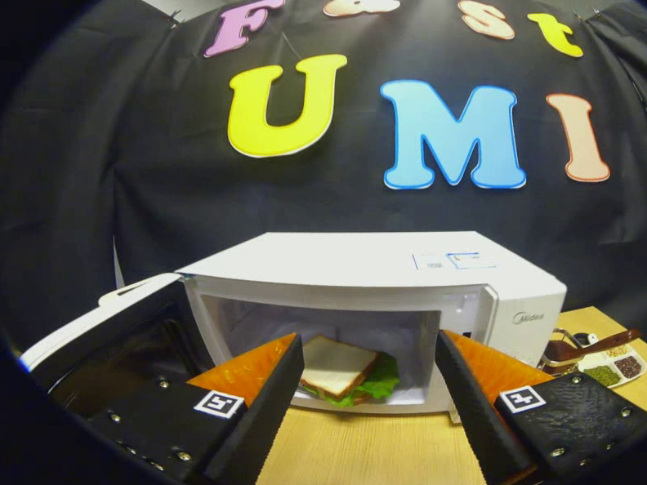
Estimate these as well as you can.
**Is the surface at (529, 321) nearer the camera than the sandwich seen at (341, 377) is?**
Yes.

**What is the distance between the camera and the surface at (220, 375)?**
Depth: 102 millimeters.

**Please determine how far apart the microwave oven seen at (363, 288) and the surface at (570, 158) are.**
Roughly 669 millimeters.

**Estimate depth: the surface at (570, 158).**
It's 407 millimeters away.

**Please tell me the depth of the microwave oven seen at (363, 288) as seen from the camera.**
The camera is 228 millimeters from the microwave oven seen at (363, 288).

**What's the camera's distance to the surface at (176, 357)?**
It's roughly 234 millimeters from the lens.

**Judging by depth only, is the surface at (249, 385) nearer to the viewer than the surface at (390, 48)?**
Yes.

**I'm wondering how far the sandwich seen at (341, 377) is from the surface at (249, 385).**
I get 237 millimeters.

